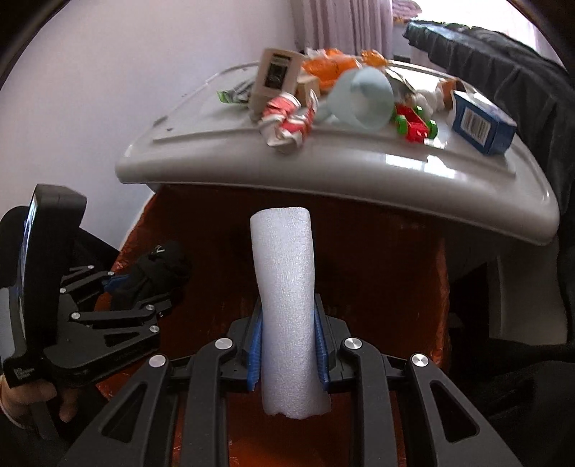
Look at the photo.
Question: What is the distance between the camera and pixel (387, 262)?
[A] 7 inches
[B] 19 inches
[C] 14 inches
[D] 10 inches
Answer: [D]

Question: Is it pixel (209, 266) or pixel (290, 277) that's closer to the camera?
[A] pixel (290, 277)
[B] pixel (209, 266)
Answer: [A]

Question: how far away is pixel (229, 151) from the camera in this shot
[A] 4 inches
[B] 8 inches
[C] 15 inches
[D] 29 inches
Answer: [B]

Question: Please report the distance between the lens and pixel (196, 244).
[A] 2 inches
[B] 3 inches
[C] 14 inches
[D] 7 inches
Answer: [C]

